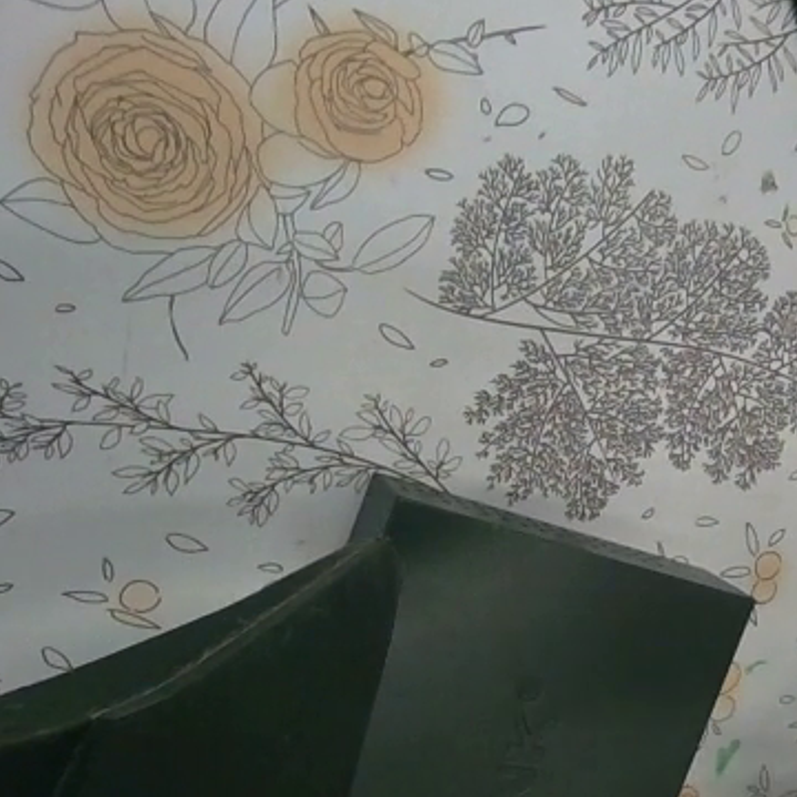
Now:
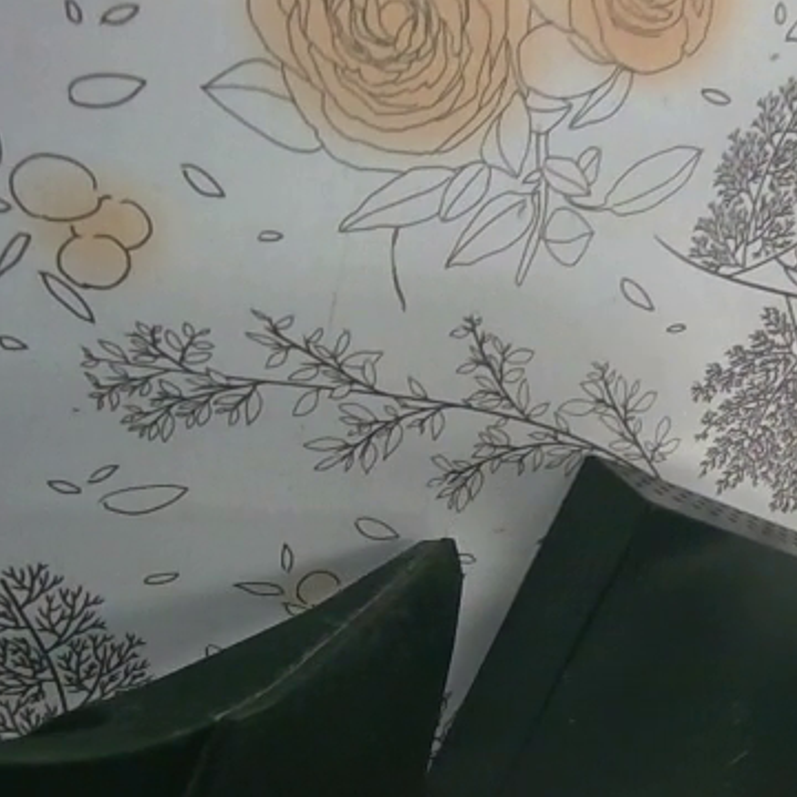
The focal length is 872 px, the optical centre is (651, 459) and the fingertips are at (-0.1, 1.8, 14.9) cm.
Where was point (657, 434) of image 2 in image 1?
[438, 453]
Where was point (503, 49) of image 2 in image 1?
[244, 155]
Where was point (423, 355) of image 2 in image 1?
[209, 395]
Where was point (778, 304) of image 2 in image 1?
[534, 337]
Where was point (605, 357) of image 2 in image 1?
[376, 390]
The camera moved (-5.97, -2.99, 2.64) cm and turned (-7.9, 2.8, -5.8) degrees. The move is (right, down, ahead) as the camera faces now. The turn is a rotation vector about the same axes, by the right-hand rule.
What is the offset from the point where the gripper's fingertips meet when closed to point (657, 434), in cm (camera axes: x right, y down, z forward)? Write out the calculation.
Match in image 1: (438, 453)
Lens distortion: small
Without the rotation = (438, 453) rotated by (7.9, -2.8, 5.8) degrees = (397, 307)
Shift in x = 397 - 657 = -260 px
Pixels from centre = 397 - 651 = -254 px
Depth = (focal length * move right - pixels from centre * move ahead) / shift = (872 * (-5.97) - (-254) * 2.64) / (-260) = (-5205.84 - (-670.56)) / (-260) = -4535.28 / (-260) = 17.4 cm
Right of the camera = (x - centre x) * depth / focal length = (657 - 651) * 17.4 / 872 = 0.1 cm
Down from the camera = (y - centre y) * depth / focal length = (434 - 459) * 17.4 / 872 = -0.5 cm
Offset = (right, down, depth) - fingertips = (0.1, -0.5, 17.4) - (-0.1, 1.8, 14.9) = (0.2, -2.3, 2.5) cm
Would closing now pinch that exact spot? no
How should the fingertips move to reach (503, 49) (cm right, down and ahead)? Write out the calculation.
Match in image 1: (244, 155)
Lens distortion: small
Without the rotation = (244, 155) rotated by (7.9, -2.8, 5.8) degrees = (205, -44)
Shift in x = 205 - 503 = -298 px
Pixels from centre = 205 - 651 = -446 px
Depth = (focal length * move right - pixels from centre * move ahead) / shift = (872 * (-5.97) - (-446) * 2.64) / (-298) = (-5205.84 - (-1177.44)) / (-298) = -4028.4 / (-298) = 13.5 cm
Right of the camera = (x - centre x) * depth / focal length = (503 - 651) * 13.5 / 872 = -2.3 cm
Down from the camera = (y - centre y) * depth / focal length = (49 - 459) * 13.5 / 872 = -6.3 cm
Offset = (right, down, depth) - fingertips = (-2.3, -6.3, 13.5) - (-0.1, 1.8, 14.9) = (-2.2, -8.1, -1.4) cm
Would closing now pinch that exact spot? no
